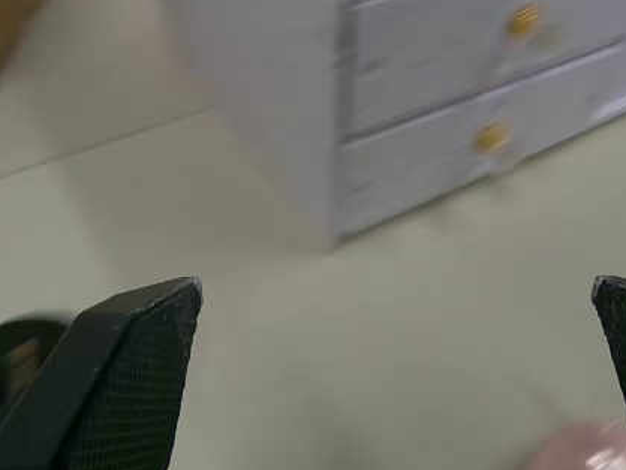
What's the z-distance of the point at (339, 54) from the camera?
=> 18.6 cm.
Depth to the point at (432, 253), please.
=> 25.6 cm.
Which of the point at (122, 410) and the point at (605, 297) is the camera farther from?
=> The point at (605, 297).
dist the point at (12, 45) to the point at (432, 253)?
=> 28.7 cm.
